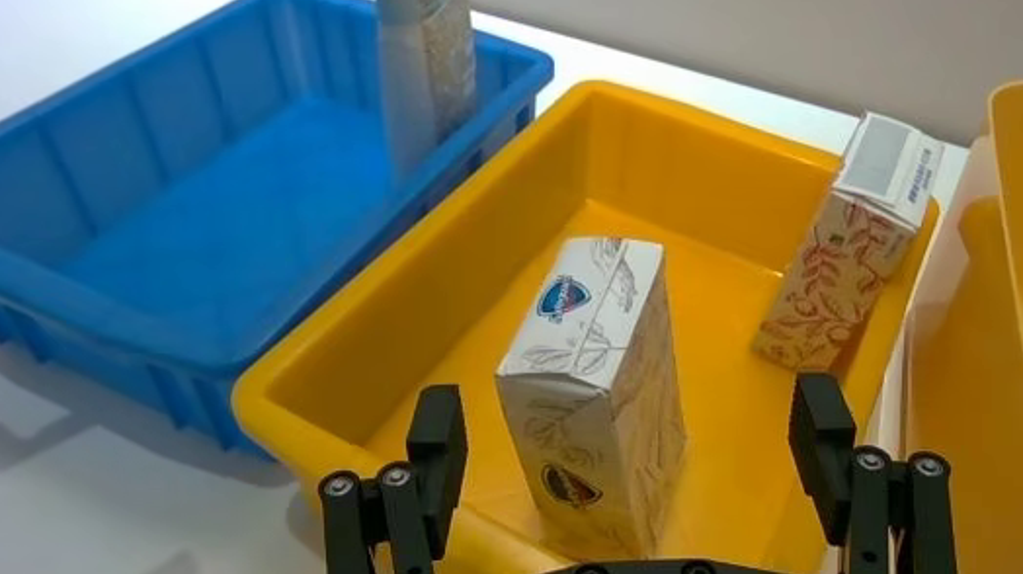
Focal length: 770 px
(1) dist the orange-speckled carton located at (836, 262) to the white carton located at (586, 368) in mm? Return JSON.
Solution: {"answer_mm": 135}
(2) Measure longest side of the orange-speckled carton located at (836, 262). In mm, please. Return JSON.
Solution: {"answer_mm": 111}
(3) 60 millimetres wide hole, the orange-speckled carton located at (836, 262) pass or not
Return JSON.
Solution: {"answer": true}
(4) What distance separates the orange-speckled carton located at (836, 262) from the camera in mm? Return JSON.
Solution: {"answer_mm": 296}
